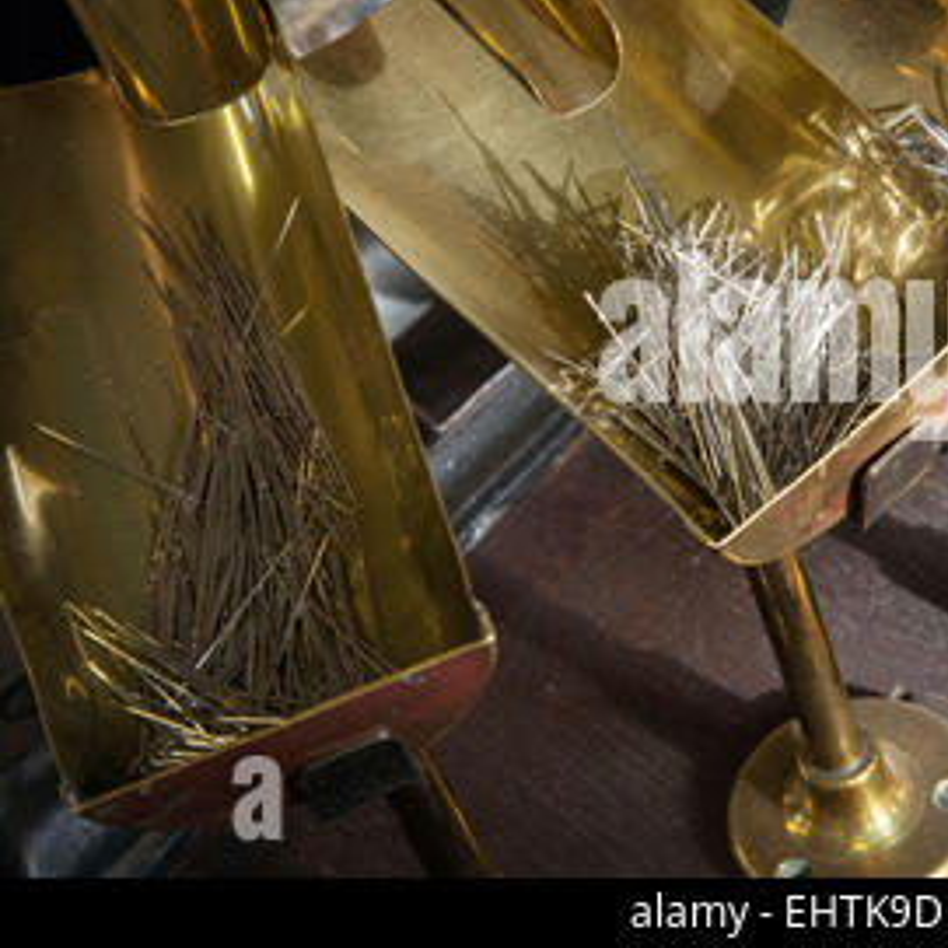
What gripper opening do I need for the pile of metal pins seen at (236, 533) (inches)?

From the image, the width of the pile of metal pins seen at (236, 533) is estimated at 2.0 inches.

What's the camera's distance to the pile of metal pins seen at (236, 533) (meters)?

The depth of the pile of metal pins seen at (236, 533) is 0.478 meters.

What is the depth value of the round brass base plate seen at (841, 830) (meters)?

From the lens, the round brass base plate seen at (841, 830) is about 0.542 meters away.

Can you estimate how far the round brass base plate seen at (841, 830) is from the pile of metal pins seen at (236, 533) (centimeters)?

The Euclidean distance from the pile of metal pins seen at (236, 533) to the round brass base plate seen at (841, 830) measures 13.9 centimeters.

